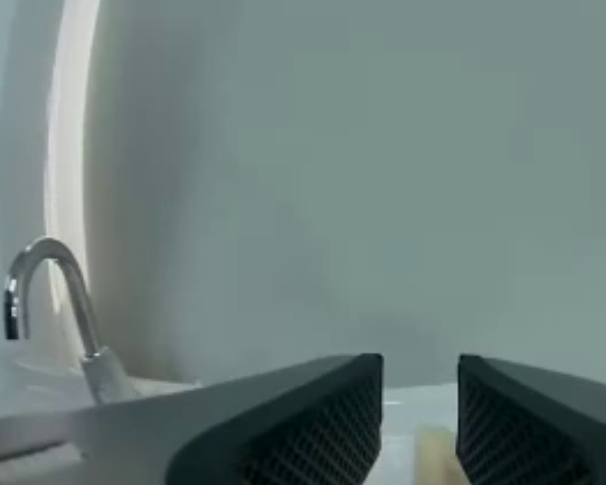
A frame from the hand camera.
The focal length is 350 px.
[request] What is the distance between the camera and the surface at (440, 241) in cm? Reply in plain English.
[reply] The camera is 50.3 cm from the surface at (440, 241).
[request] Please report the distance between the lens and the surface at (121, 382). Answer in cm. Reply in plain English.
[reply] Approximately 43.4 cm.
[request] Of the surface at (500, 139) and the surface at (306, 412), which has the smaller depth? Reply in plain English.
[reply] The nearer one is the surface at (306, 412).
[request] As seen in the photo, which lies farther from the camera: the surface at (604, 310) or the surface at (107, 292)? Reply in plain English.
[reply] The more distant is the surface at (107, 292).
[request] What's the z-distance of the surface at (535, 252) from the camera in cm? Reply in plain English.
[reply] It's 46.5 cm away.
